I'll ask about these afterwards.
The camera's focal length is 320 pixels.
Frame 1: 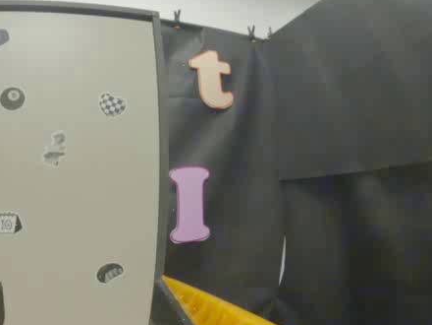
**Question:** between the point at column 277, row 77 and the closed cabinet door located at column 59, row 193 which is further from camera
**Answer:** The point at column 277, row 77, I'd say.

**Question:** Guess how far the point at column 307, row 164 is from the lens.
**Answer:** The point at column 307, row 164 sits about 45 in away.

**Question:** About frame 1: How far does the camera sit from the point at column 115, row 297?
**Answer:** I'd estimate 19 in.

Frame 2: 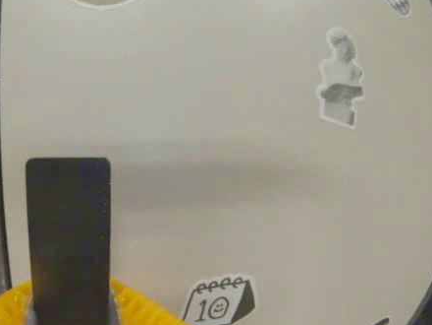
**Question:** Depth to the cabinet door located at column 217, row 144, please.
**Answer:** Estimated at 6 in.

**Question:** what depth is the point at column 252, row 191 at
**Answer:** Looks like 7 in.

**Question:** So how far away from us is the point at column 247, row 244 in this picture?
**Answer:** 7 in or so.

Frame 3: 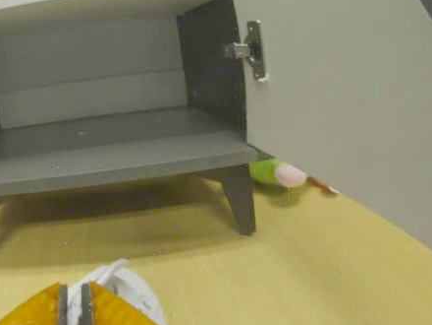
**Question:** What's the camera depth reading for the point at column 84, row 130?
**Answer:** 16 in, roughly.

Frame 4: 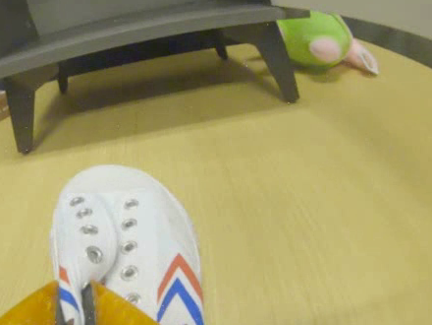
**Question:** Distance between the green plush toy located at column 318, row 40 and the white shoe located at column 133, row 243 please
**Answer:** ~17 in

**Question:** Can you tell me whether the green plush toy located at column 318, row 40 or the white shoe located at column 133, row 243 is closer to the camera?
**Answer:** The white shoe is nearer.

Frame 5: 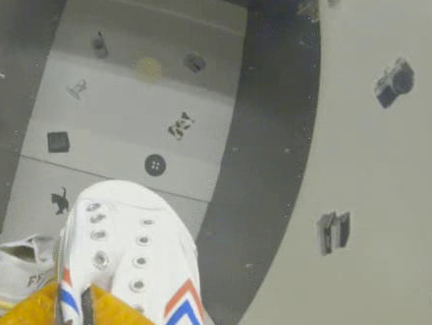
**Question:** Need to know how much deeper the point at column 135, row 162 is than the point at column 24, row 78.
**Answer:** 6 in more distance.

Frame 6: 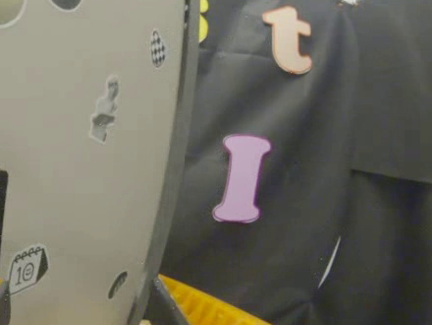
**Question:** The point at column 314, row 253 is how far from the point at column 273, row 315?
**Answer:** Around 12 in.

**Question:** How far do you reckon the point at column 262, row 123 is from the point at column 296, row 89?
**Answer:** My estimate is 7 in.

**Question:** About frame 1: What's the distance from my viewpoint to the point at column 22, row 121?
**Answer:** About 18 in from the camera.

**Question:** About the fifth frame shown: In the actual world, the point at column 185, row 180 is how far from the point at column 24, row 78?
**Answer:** The distance is about 13 in.

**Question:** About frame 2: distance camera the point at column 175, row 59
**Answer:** The camera is 6 in from the point at column 175, row 59.

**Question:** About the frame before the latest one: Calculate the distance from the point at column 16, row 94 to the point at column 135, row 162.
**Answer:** My estimate is 9 in.

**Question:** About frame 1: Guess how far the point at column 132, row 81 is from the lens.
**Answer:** 22 in, roughly.

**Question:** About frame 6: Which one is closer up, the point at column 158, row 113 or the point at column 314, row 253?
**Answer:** The nearer one is the point at column 158, row 113.

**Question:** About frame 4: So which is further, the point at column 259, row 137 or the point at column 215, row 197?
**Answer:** The point at column 259, row 137 is further away.

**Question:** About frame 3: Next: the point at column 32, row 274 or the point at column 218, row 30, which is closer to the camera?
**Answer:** The point at column 32, row 274 is closest.

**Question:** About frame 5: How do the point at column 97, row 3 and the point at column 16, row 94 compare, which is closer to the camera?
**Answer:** It's the point at column 16, row 94.

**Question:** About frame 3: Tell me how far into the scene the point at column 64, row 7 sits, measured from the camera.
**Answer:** It's 11 in away.

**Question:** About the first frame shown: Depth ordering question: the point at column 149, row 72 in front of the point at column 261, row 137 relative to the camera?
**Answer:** yes

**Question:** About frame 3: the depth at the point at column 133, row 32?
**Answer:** It's about 19 in away.

